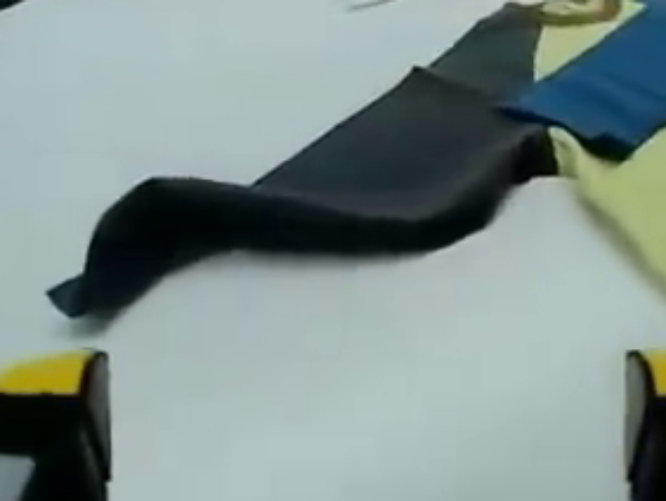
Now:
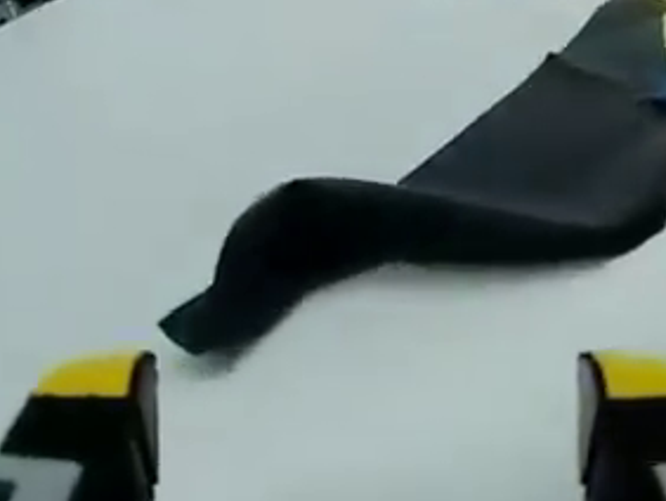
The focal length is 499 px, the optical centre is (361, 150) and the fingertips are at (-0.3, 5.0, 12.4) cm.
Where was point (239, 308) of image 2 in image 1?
[106, 290]
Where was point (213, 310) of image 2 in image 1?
[86, 291]
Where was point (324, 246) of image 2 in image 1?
[174, 238]
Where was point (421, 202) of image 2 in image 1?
[257, 200]
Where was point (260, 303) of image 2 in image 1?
[123, 286]
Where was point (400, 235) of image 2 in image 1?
[238, 228]
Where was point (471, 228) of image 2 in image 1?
[299, 222]
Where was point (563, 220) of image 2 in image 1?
[386, 218]
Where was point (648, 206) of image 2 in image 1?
[469, 207]
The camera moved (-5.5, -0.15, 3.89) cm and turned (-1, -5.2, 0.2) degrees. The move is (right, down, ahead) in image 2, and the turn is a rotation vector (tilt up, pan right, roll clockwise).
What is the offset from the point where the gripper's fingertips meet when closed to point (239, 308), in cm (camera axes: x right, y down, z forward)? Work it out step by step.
Match in image 1: (106, 290)
Lens distortion: too large to triangulate
Estimated depth ≈ 19.2 cm
Right of the camera ≈ -5.0 cm
Down from the camera ≈ 6.5 cm
From the fingertips = (right, down, depth) - fingertips = (-5.0, 6.5, 19.2) - (-0.3, 5.0, 12.4) = (-4.7, 1.5, 6.8) cm
Between the fingers? no
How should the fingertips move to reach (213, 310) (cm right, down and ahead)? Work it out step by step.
Match in image 1: (86, 291)
Lens distortion: too large to triangulate
Estimated depth ≈ 18.7 cm
Right of the camera ≈ -5.9 cm
Down from the camera ≈ 6.5 cm
From the fingertips = (right, down, depth) - fingertips = (-5.9, 6.5, 18.7) - (-0.3, 5.0, 12.4) = (-5.6, 1.5, 6.3) cm
Between the fingers? no
